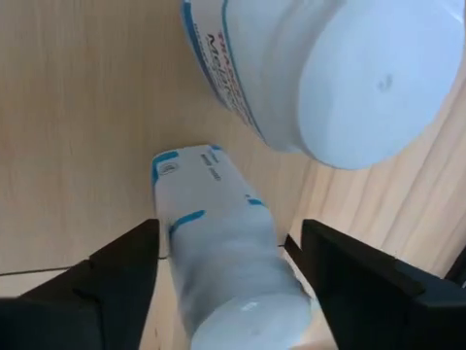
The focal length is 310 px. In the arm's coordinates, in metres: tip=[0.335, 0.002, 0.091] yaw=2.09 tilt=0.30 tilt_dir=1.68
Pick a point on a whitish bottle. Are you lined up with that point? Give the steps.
Whitish bottle: at (216, 233)
Going straight down, the gripper lands at: (236, 230)
Error right in the image ≈ -0.010 m
Error up in the image ≈ 0.007 m
Image right, in the arm's axes = (cos(yaw), sin(yaw)) = (cos(2.09), sin(2.09)) = (-0.496, 0.868)
Image up, in the arm's axes = (-sin(yaw), cos(yaw)) = (-0.868, -0.496)
Move = error right * image right + error up * image up = -0.010 * (-0.496, 0.868) + 0.007 * (-0.868, -0.496) = (-0.001, -0.012) m
New position = tip + move = (0.335, 0.002) + (-0.001, -0.012) = (0.334, -0.010) m
Distance to move = sqrt((-0.001)^2 + (-0.012)^2) = 0.012 m
Lined up (within 0.02 m)? 0.012 < 0.02, so yes
